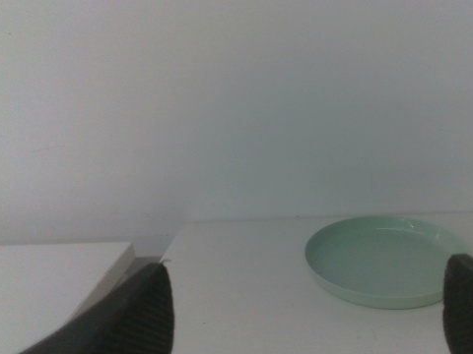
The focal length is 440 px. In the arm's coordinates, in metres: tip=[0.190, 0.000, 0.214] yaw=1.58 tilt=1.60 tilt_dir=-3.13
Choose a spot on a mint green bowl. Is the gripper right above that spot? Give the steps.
Mint green bowl: pixel (387, 261)
Where the gripper would land: below the image
Error right in the image ≈ 0.095 m
Error up in the image ≈ 0.349 m
Image right, in the arm's axes = (cos(yaw), sin(yaw)) = (cos(1.58), sin(1.58)) = (-0.009, 1.000)
Image up, in the arm's axes = (-sin(yaw), cos(yaw)) = (-1.000, -0.009)
Move = error right × image right + error up × image up = 0.095 × (-0.009, 1.000) + 0.349 × (-1.000, -0.009) = (-0.350, 0.092) m
Target = tip + move = (0.190, 0.000) + (-0.350, 0.092) = (-0.160, 0.092) m
Length of the move = √((-0.350)² + 0.092²) = 0.362 m
Lined up (within 0.02 m)? 0.362 ≥ 0.02, so no
